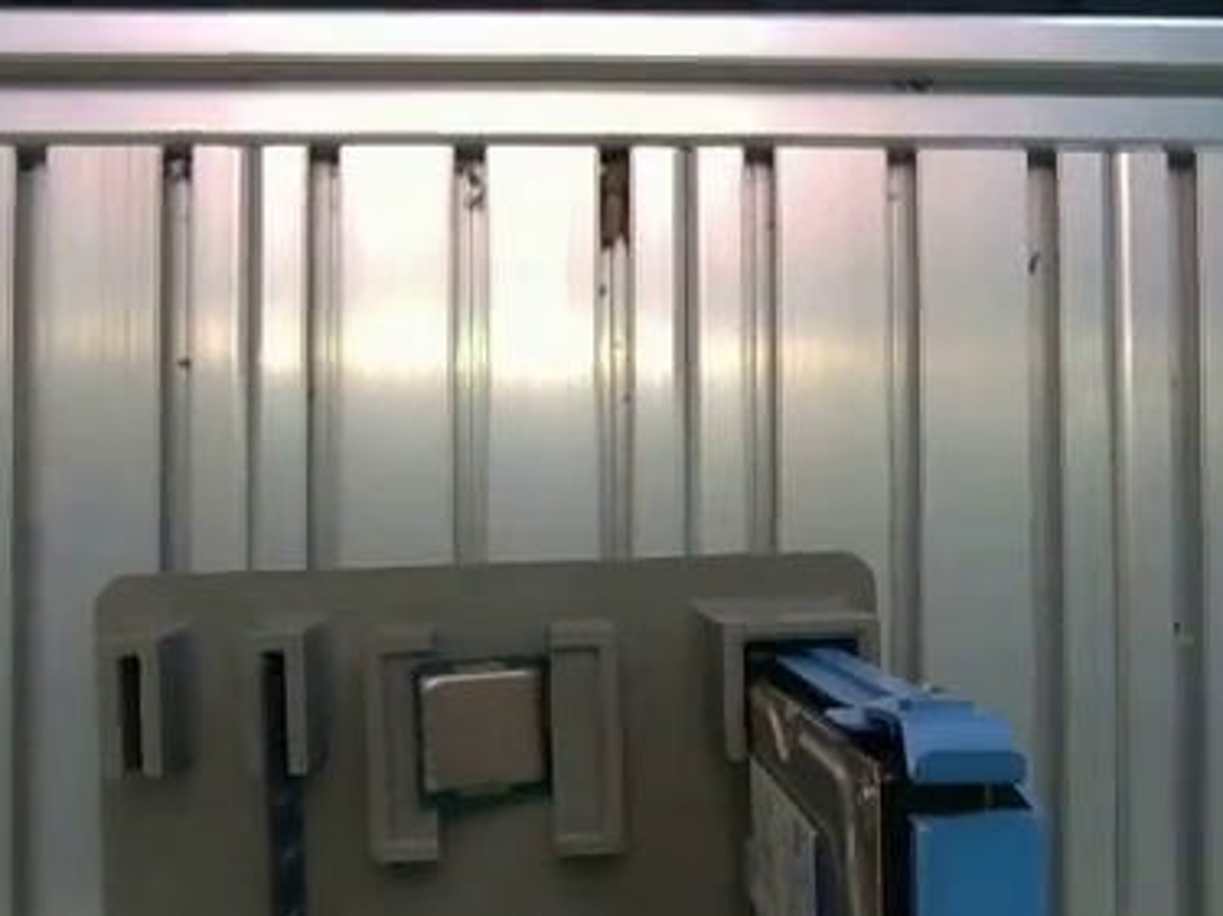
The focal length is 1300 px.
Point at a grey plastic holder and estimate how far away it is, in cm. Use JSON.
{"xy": [660, 728], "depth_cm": 34.4}
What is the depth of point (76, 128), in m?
0.35
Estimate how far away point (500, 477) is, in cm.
35.3
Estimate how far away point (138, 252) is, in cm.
35.3
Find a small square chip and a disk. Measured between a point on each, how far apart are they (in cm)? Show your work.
Small square chip: at (481, 728), depth ≈ 33.4 cm
Disk: at (888, 810), depth ≈ 19.8 cm
Offset in the image plane ≈ 7.5 cm
Depth offset = 33.4 - 19.8 = 13.6 cm
Straight-line distance = sqrt(offset in the image plane^2 + depth offset^2) = sqrt(7.5^2 + 13.6^2) = 15.5 cm
